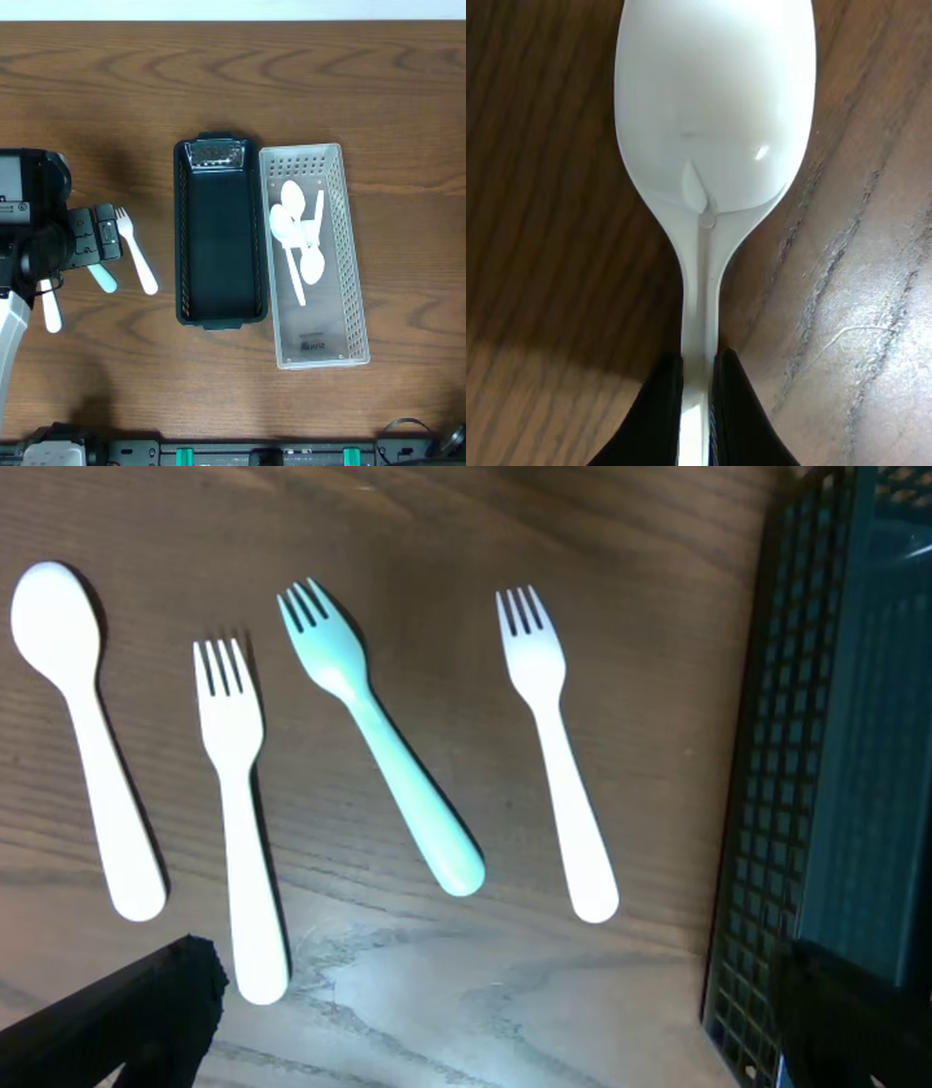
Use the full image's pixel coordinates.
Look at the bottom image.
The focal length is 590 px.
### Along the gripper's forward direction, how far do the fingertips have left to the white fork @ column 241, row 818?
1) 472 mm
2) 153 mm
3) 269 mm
2)

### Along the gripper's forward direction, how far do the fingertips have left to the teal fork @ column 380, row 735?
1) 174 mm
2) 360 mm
1)

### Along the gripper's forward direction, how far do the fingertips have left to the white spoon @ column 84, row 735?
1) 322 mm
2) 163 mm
2)

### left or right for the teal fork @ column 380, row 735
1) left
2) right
1)

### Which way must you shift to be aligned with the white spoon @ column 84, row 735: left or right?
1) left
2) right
1)

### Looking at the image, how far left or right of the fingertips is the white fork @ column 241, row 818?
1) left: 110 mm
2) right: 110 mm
1)

